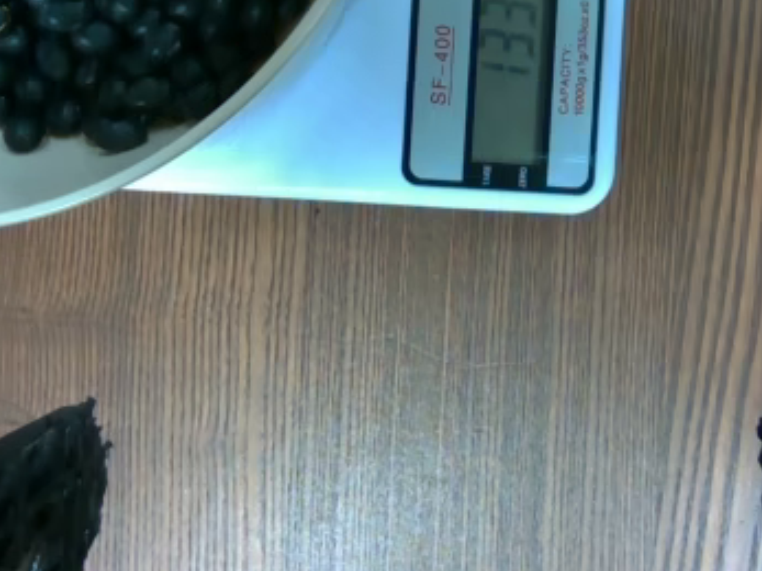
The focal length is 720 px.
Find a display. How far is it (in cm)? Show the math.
Location: (506, 137)
Opposite edges: (475, 71), (543, 73)
Size in pixels = √((543 - 475)² + (73 - 71)²) = 68 px
True size ≈ 2.0 cm
Depth = focal length · true size / size in pixels = 720 · 2.0 / 68 = 21.2 cm
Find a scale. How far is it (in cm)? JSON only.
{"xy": [446, 110], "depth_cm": 20.0}
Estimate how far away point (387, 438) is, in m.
0.223
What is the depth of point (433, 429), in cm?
22.3
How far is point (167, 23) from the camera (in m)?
0.165
